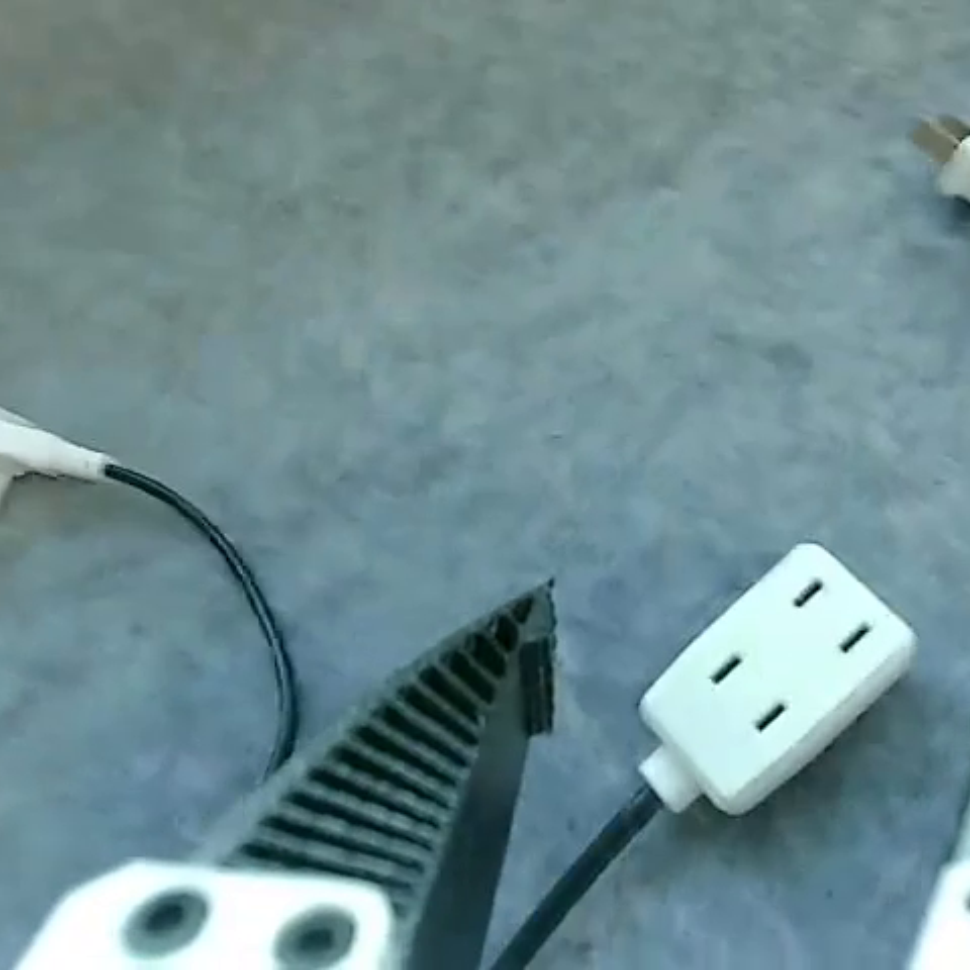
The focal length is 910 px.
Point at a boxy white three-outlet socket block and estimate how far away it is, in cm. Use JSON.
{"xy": [779, 684], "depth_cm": 16.3}
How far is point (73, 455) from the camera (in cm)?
23.5
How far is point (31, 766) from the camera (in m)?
0.217
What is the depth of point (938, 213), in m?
0.204
